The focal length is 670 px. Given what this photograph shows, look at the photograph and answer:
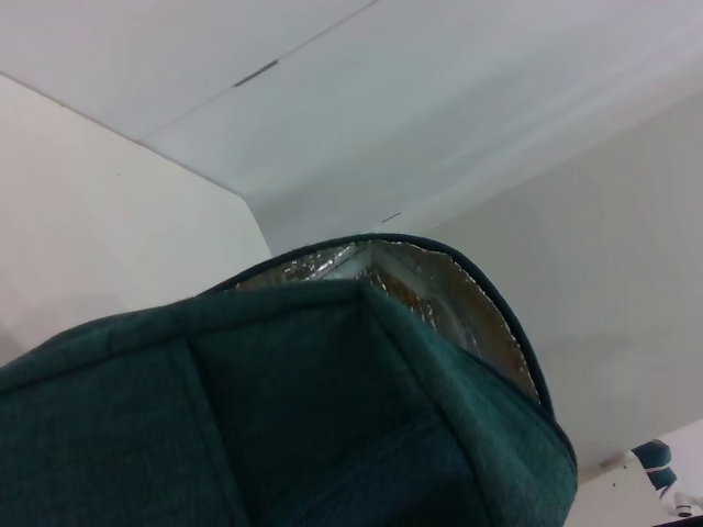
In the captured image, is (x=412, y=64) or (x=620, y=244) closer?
(x=412, y=64)

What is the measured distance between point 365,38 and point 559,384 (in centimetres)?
101.3

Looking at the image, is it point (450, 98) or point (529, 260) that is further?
point (529, 260)

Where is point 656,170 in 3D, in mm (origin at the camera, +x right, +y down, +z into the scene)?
(619, -191, 1343)

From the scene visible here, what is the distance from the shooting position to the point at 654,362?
135.8 cm

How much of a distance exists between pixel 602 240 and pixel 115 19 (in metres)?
1.154

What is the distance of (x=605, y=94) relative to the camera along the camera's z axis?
105.1 centimetres

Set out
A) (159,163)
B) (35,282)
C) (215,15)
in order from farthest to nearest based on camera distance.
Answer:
(159,163)
(215,15)
(35,282)

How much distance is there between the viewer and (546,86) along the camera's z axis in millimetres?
894

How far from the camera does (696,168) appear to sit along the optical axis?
4.363ft

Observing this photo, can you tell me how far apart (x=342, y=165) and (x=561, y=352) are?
29.81 inches

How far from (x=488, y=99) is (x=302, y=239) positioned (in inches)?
15.67

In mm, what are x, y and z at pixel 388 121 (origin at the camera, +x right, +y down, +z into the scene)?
(51, -170, 782)

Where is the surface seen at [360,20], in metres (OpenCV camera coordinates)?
(0.013, -0.201, 0.547)

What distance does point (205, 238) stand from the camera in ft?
2.126

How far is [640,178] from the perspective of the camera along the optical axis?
1.349 m

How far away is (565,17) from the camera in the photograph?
70.8 centimetres

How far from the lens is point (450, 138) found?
93.1 cm

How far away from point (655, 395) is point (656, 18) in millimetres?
820

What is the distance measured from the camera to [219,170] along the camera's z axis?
0.722 meters

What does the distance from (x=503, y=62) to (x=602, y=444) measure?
3.057ft

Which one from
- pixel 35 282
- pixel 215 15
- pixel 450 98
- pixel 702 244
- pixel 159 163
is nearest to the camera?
pixel 35 282

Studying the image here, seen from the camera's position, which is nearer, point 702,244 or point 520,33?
point 520,33
